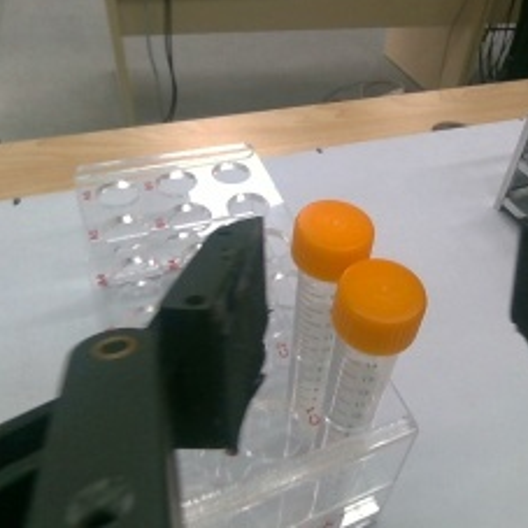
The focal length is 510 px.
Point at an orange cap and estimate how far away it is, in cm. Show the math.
Location: (377, 305)
Endpoints: (367, 353), (390, 260)
Size in pixels = sqrt((390 - 367)**2 + (353 - 260)**2) = 96 px
Real size ~ 2.2 cm
Distance = focal length * real size / size in pixels = 510 * 2.2 / 96 = 11.7 cm
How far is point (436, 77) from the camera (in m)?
1.832
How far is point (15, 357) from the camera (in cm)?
22.5
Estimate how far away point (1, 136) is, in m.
1.526
